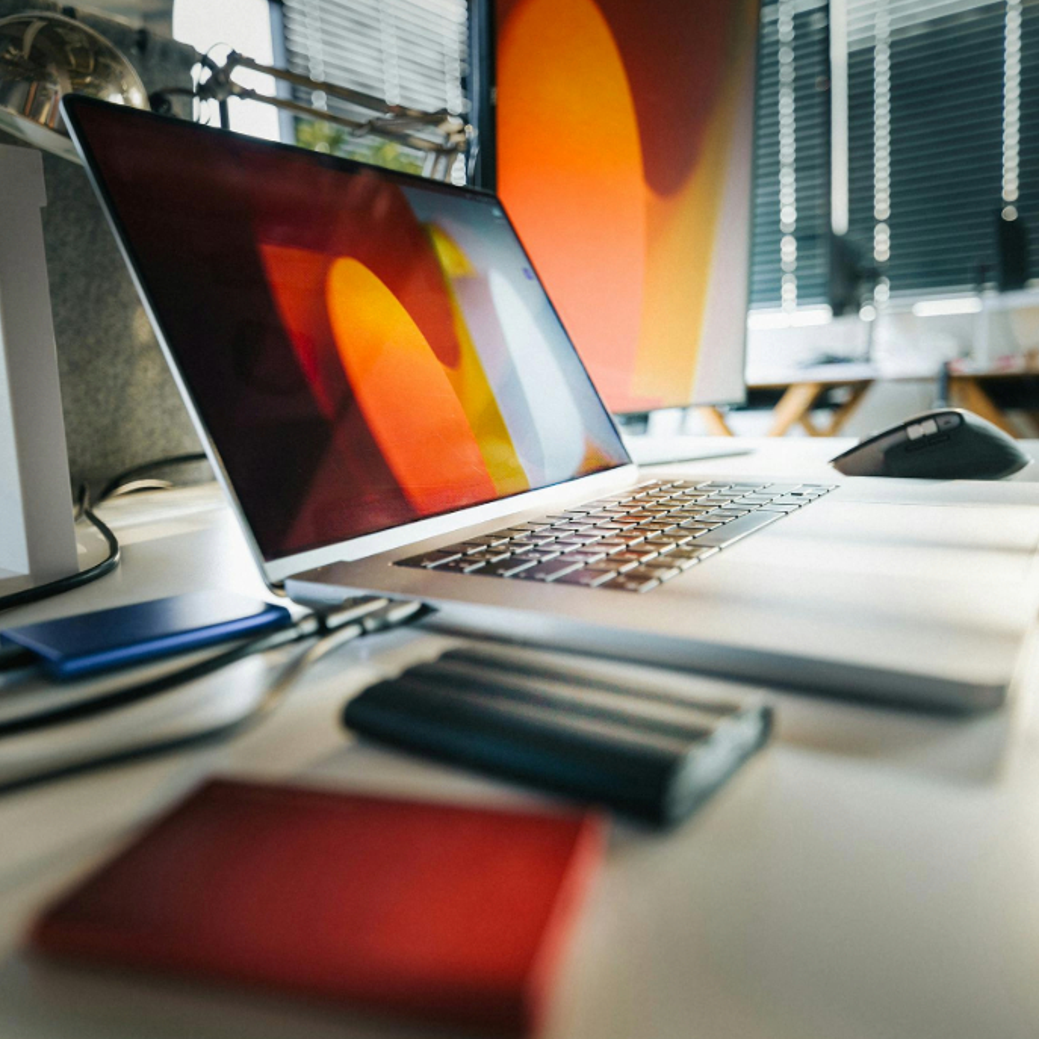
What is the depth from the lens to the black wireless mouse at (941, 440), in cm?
64.1
